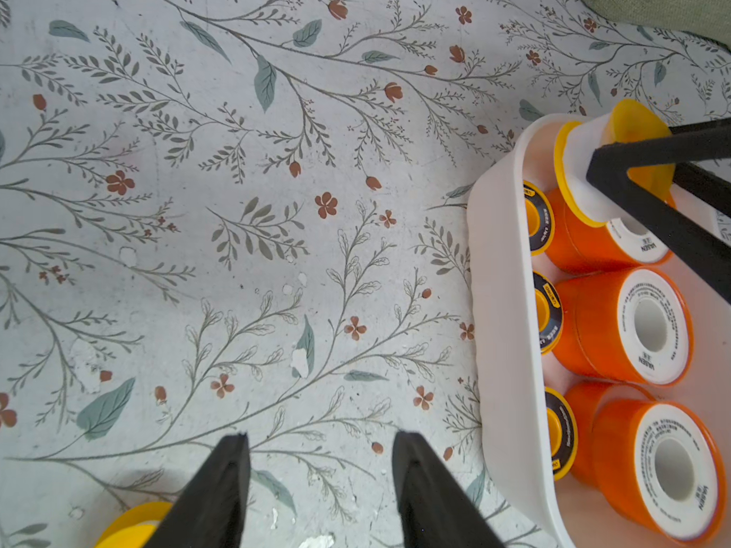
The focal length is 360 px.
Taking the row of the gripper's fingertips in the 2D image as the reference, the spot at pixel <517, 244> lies above it.
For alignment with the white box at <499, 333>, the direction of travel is right.
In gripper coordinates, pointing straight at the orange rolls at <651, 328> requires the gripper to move down.
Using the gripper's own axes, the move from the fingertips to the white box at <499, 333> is 10.1 cm right, 5.0 cm down and 10.7 cm forward.
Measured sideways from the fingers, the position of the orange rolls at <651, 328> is 20.5 cm right.
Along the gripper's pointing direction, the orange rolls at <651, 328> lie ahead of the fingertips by 12.0 cm.
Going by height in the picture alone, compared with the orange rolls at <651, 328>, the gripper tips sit lower.
